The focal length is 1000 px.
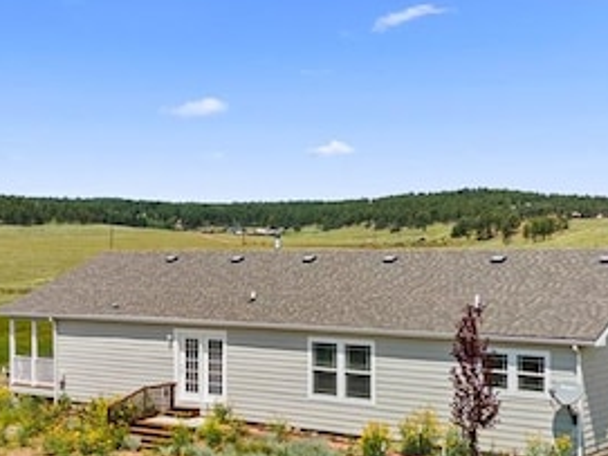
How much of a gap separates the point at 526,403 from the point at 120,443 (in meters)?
8.72

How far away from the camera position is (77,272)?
28.9 m

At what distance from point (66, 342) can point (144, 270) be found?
2.91 m

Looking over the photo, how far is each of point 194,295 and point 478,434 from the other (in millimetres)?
8595

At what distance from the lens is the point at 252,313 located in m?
23.1

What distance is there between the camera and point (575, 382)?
59.9 ft

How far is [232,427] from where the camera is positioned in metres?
22.1

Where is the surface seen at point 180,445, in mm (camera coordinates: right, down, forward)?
(-2582, 4563, 20832)

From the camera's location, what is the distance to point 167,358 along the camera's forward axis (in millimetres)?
24574

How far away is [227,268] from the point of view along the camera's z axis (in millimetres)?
26402

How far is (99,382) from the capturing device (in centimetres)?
2580

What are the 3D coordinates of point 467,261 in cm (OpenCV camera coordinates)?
(378, 78, 2298)

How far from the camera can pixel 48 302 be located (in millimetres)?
27212

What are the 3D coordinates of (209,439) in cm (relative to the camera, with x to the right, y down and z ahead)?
(-204, 457, 2153)

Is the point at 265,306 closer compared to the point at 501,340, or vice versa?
the point at 501,340

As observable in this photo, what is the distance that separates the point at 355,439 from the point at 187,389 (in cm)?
496

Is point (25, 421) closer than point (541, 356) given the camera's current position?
No

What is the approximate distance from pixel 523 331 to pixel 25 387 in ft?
48.5

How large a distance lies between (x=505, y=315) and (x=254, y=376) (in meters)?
6.32

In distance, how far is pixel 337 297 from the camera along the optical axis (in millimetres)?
22797
